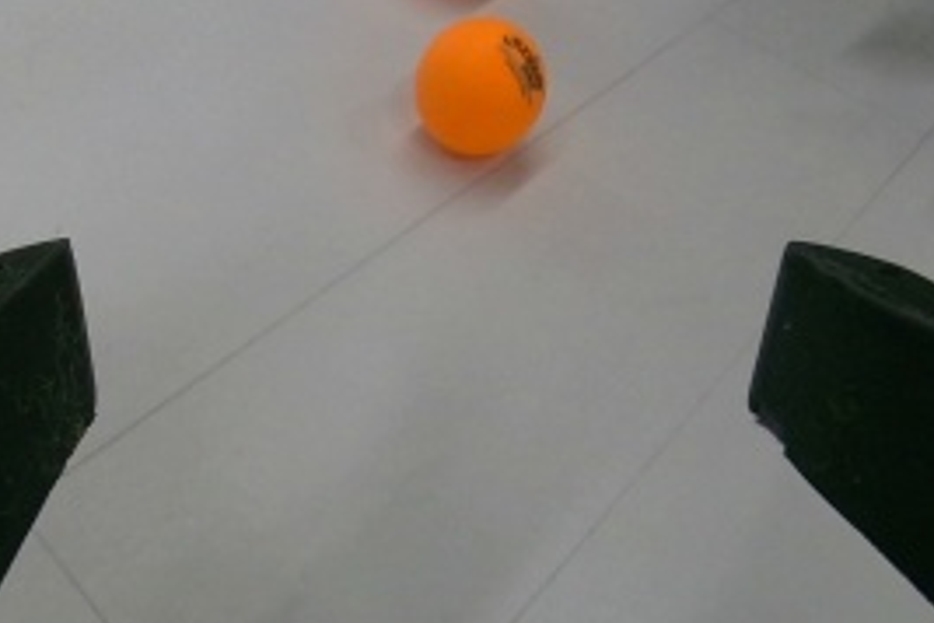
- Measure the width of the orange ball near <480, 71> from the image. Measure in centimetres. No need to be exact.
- 4 cm
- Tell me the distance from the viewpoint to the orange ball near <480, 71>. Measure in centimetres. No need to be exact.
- 22 cm
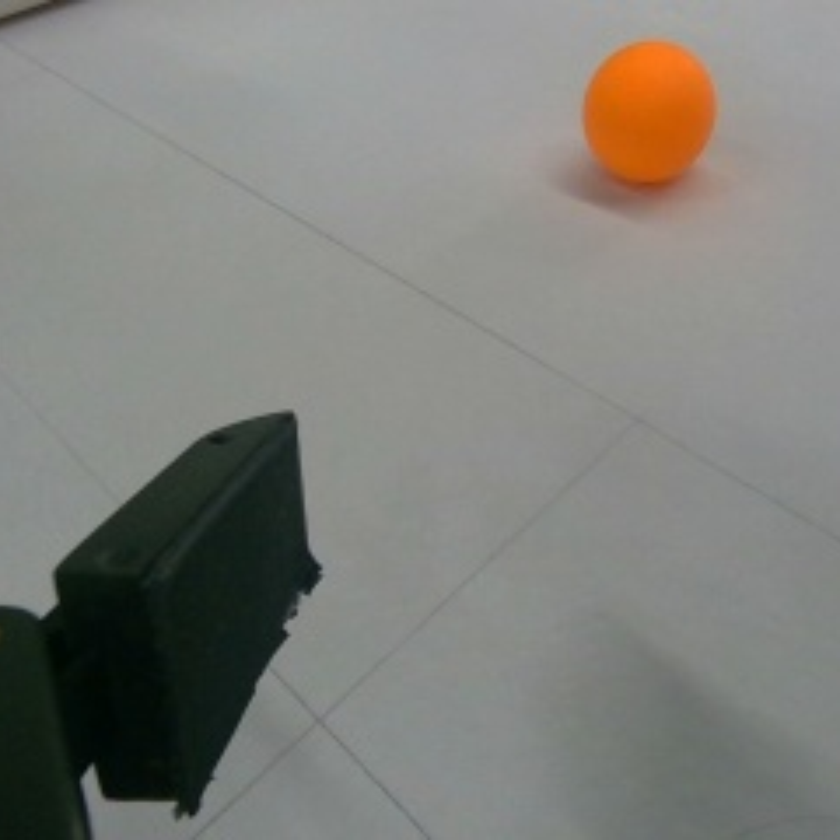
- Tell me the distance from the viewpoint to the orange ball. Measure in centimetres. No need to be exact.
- 22 cm
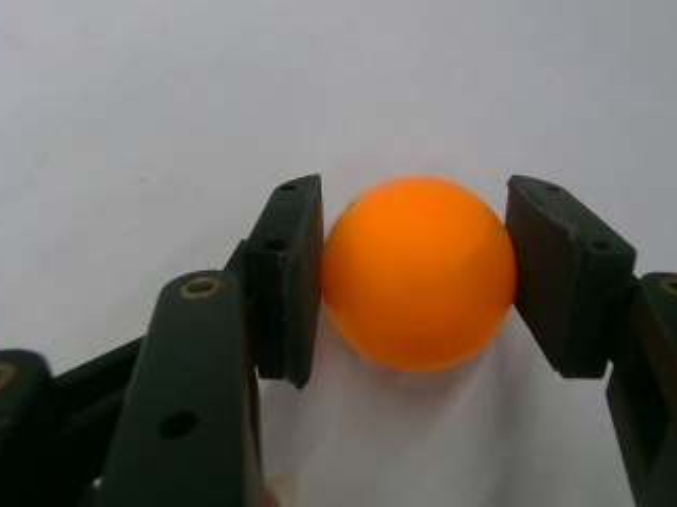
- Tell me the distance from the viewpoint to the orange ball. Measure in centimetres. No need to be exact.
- 9 cm
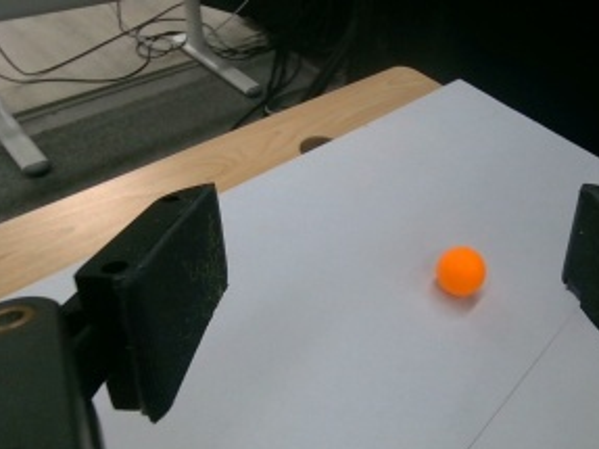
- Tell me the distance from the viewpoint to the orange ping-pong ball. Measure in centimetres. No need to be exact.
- 36 cm
